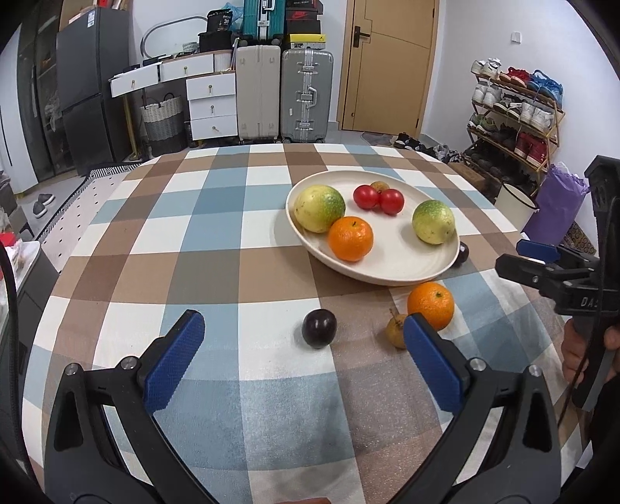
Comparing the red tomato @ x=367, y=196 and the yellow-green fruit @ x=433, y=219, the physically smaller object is the red tomato.
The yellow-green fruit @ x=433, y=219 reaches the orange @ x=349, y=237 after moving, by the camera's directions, 111 millimeters to the left, 22 millimeters down and 20 millimeters back.
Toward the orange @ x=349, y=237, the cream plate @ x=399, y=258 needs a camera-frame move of 66 millimeters to the left, 23 millimeters up and 27 millimeters back.
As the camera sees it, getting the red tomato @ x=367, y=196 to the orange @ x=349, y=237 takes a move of 42 millimeters to the left, 58 millimeters down and 82 millimeters back.
